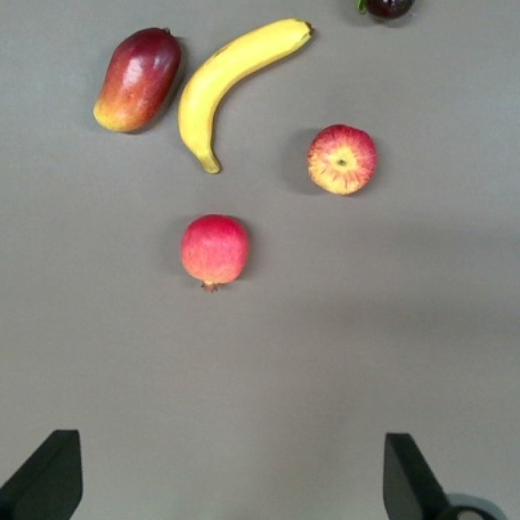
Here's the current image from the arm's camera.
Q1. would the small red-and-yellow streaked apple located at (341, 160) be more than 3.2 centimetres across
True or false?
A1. True

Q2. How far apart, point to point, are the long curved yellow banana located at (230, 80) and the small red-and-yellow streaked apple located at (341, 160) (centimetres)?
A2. 14.7 centimetres

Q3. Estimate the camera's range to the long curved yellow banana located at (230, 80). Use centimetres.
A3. 55.2 centimetres

